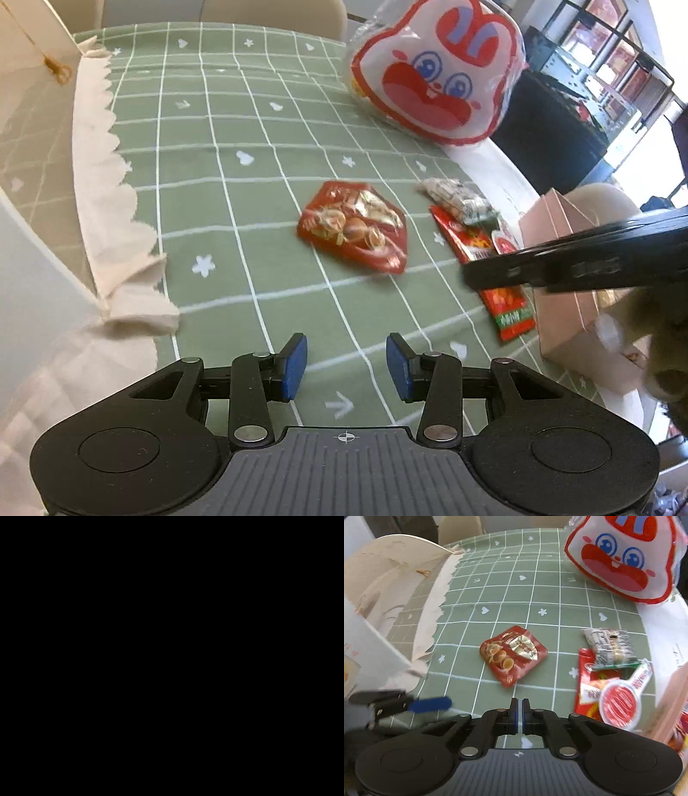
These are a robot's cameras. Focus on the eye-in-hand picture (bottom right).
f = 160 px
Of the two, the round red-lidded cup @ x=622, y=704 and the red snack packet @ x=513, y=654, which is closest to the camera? round red-lidded cup
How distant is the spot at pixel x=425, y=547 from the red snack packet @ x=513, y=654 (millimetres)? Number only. 455
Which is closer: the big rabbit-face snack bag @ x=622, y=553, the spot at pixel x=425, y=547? big rabbit-face snack bag @ x=622, y=553
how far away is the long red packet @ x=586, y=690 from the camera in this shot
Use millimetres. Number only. 182
